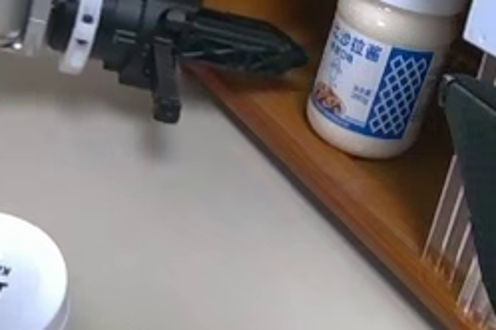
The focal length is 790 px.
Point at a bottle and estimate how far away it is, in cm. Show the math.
Pixel: (399, 8)
Edges: (332, 33), (439, 69)
Size in pixels = √((439 - 332)² + (69 - 33)²) = 113 px
True size ≈ 5.1 cm
Distance from the camera = focal length · true size / size in pixels = 790 · 5.1 / 113 = 35.7 cm
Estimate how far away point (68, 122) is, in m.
0.420
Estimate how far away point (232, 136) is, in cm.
42.3
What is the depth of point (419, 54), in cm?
34.3
